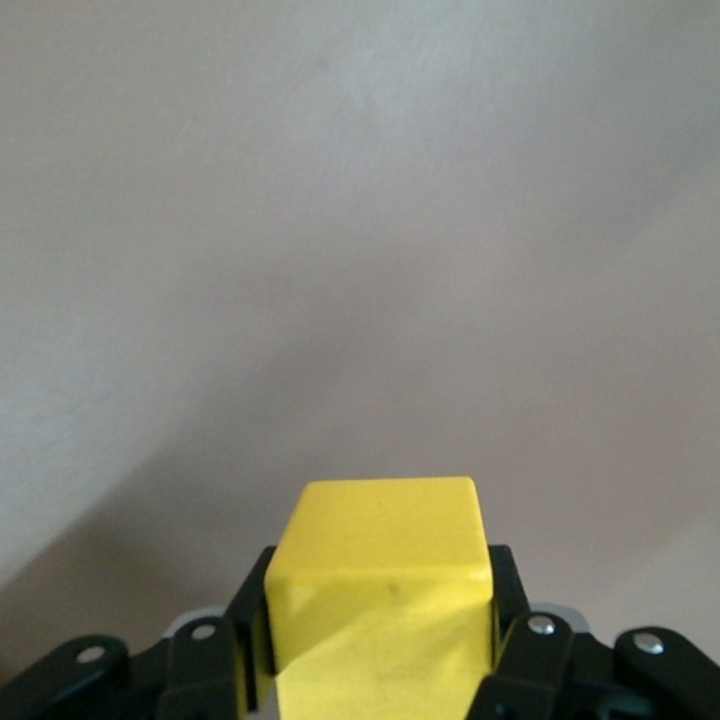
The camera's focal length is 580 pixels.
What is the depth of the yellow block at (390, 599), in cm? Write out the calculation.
True span ≈ 4.8 cm
Edge pixels: (269, 603), (491, 597)
Span in pixels = sqrt((491 - 269)^2 + (603 - 597)^2) = 222 px
Depth = focal length * true span / span in pixels = 580 * 4.8 / 222 = 12.5 cm
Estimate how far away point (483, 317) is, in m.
0.383
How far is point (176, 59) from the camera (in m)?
0.314
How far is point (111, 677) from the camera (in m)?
0.103
